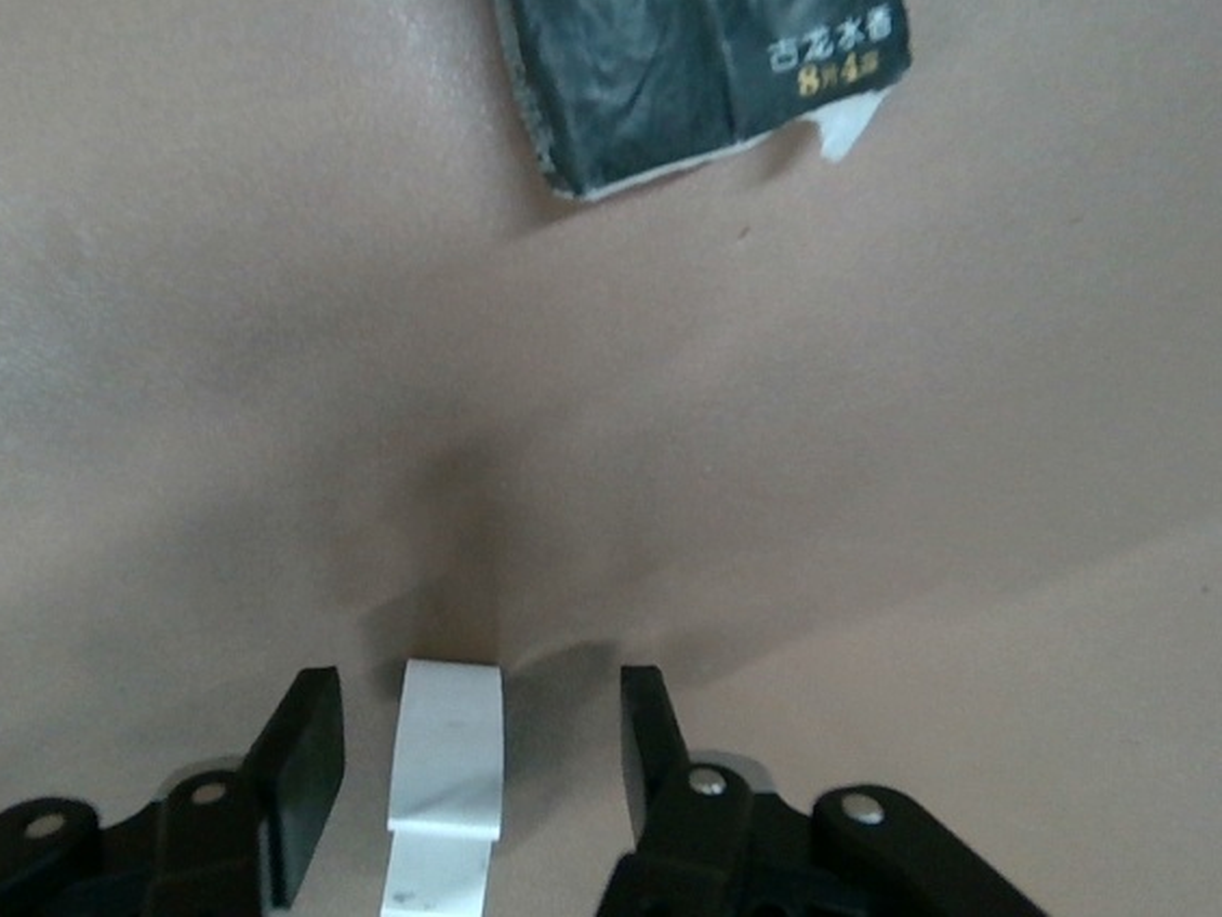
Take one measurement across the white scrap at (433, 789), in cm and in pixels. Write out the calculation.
True size ~ 1.8 cm
Opposite edges: (391, 787), (503, 794)
Apparent size = sqrt((503 - 391)**2 + (794 - 787)**2) = 112 px
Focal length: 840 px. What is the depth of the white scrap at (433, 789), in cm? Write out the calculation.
Depth = focal length * true size / apparent size = 840 * 1.8 / 112 = 13.5 cm
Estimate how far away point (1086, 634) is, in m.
0.168
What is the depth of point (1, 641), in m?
0.157
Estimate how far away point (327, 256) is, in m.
0.139
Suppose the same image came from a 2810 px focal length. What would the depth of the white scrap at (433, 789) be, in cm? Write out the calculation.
Depth = focal length * true size / apparent size = 2810 * 1.8 / 112 = 45.2 cm
